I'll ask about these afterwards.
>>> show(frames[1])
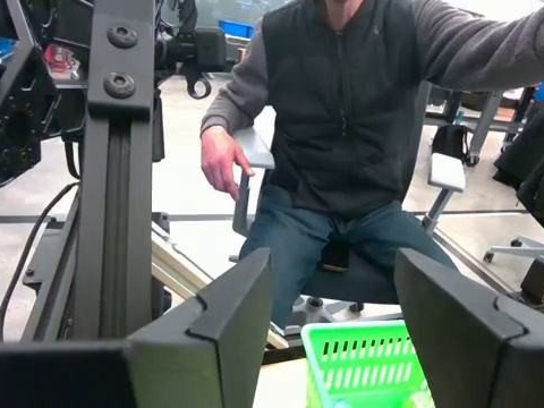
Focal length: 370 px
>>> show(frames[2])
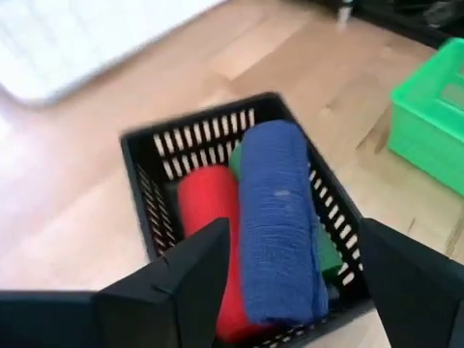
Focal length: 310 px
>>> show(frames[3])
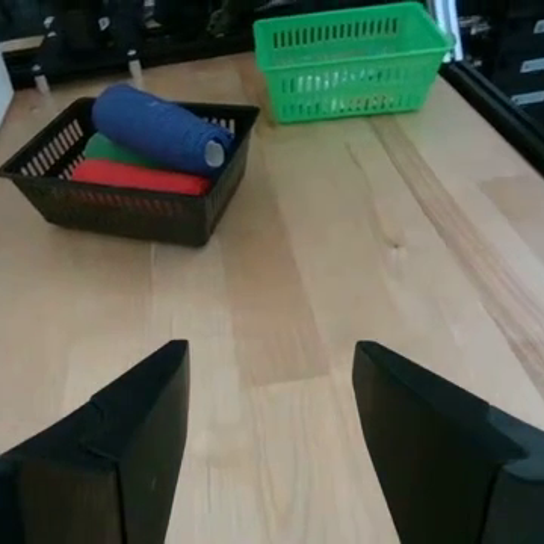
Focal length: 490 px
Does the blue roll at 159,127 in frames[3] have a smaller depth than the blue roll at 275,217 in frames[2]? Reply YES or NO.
NO
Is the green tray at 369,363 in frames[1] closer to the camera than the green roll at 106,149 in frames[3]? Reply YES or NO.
YES
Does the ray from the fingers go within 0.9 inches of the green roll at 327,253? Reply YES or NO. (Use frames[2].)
NO
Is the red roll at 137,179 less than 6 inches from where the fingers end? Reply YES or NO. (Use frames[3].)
NO
